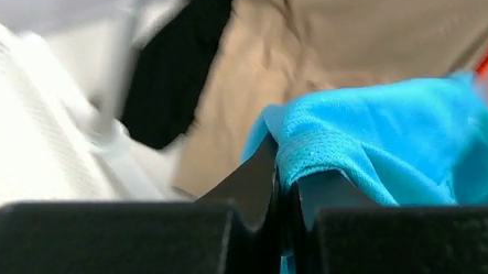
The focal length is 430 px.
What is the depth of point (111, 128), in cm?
51.7
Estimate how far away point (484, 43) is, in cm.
50.9
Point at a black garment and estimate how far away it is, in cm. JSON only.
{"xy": [173, 65], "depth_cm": 63.3}
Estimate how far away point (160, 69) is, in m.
0.625
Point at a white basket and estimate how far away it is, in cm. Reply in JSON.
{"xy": [9, 145], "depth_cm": 50.4}
